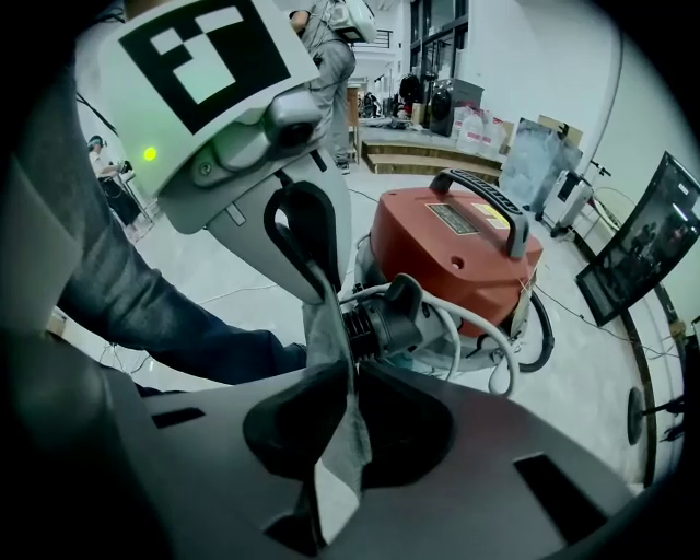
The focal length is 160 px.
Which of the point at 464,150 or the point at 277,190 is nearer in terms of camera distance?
the point at 277,190

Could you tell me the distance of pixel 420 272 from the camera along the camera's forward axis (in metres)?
0.139

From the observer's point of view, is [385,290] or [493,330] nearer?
[493,330]

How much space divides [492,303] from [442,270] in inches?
2.39

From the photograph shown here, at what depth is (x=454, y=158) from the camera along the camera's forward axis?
57.31 inches

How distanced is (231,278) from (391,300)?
85.5 cm

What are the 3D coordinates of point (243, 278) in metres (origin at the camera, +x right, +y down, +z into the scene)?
(-0.528, -0.015, 0.704)

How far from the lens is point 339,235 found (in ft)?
0.398

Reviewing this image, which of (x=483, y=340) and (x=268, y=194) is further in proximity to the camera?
(x=483, y=340)

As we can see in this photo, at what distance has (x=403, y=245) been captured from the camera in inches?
5.91

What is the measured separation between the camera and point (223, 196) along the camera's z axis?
0.217ft

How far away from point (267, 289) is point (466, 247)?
722mm

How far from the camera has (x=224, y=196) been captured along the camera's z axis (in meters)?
0.066

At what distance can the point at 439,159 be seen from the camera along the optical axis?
143.6 centimetres

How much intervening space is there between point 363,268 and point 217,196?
7.58 inches

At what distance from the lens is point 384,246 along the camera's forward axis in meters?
0.177

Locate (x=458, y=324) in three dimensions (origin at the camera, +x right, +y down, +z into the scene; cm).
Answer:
(10.8, 4.4, 15.0)

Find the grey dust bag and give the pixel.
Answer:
(342, 446)
